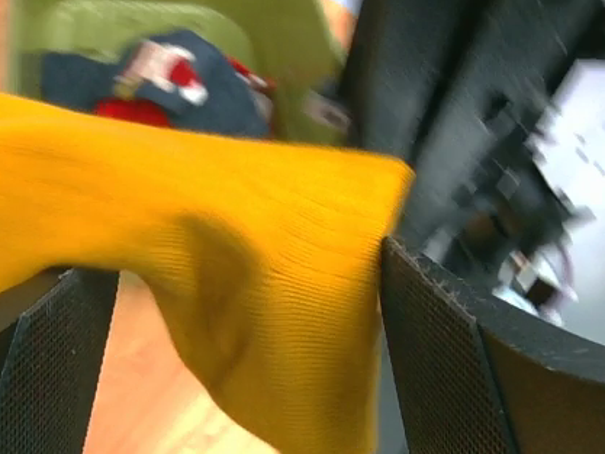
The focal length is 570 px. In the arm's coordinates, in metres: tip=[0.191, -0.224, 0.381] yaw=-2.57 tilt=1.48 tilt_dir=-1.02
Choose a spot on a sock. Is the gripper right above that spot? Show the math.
Sock: pixel (186, 242)
Where the gripper would land: (247, 251)
Gap right in the image ≈ -0.017 m
Gap up in the image ≈ -0.010 m
Image right, in the arm's axes = (cos(yaw), sin(yaw)) = (cos(-2.57), sin(-2.57)) = (-0.841, -0.541)
Image up, in the arm's axes = (-sin(yaw), cos(yaw)) = (0.541, -0.841)
Move = gap right · image right + gap up · image up = -0.017 · (-0.841, -0.541) + (-0.010) · (0.541, -0.841) = (0.009, 0.018) m
New position = tip + move = (0.191, -0.224) + (0.009, 0.018) = (0.200, -0.206) m
Distance to move = √(0.009² + 0.018²) = 0.02012 m
Lined up (within 0.02 m)? 0.02012 ≥ 0.02, so no
